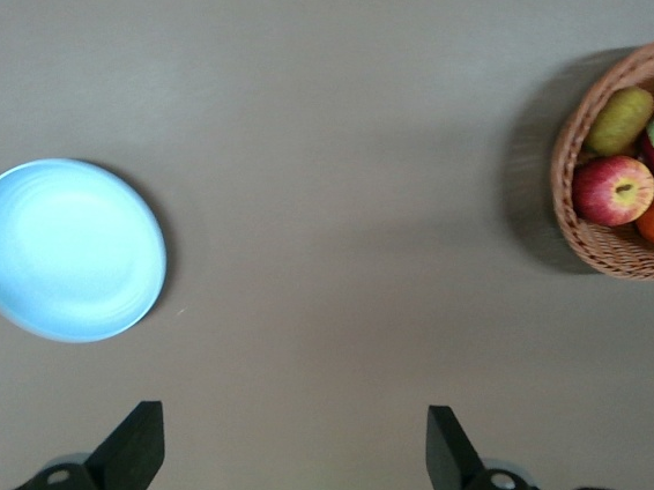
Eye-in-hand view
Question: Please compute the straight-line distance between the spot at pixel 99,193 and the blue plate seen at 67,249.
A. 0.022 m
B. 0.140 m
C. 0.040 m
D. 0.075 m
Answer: D

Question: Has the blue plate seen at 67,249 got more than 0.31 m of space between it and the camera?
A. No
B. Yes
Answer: B

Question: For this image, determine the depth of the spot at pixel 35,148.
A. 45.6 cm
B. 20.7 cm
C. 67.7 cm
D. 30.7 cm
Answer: A

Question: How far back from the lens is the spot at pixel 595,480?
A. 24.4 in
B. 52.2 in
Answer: A

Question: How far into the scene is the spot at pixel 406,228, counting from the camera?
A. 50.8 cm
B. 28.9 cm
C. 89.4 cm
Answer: A

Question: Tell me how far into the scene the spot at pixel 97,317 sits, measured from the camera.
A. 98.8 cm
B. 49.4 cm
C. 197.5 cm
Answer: B

